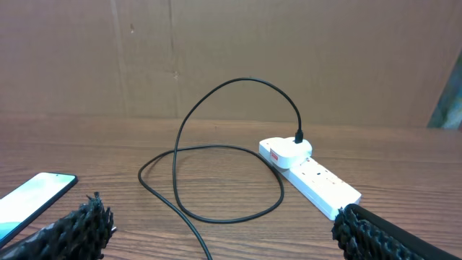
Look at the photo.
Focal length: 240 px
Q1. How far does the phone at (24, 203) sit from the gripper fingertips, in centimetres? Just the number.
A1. 39.1

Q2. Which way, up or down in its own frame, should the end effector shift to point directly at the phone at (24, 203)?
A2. down

